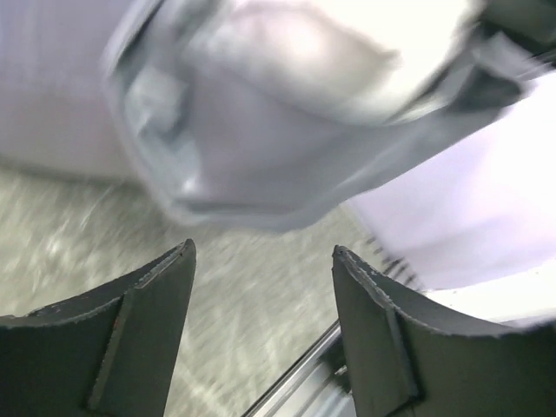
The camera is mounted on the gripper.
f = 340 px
Camera-to-point <55, 220> range? I need it in cm. Tell me briefly.
41.2 cm or so.
From where the camera stands, is point <421, 171> or point <155, 320> closer? Tell me briefly.
Closer: point <155, 320>
Do you think point <427, 276> or point <496, 207> is closer to the camera? Answer in a sentence.
The closer one is point <496, 207>.
Give the depth of point <368, 397> relative to the camera. I need it in cm. Answer in a sentence.
It's roughly 9.2 cm from the lens.
What's the camera's distance to point <555, 236>? I need it in cm. Answer in a sentence.
It's roughly 62.4 cm from the lens.
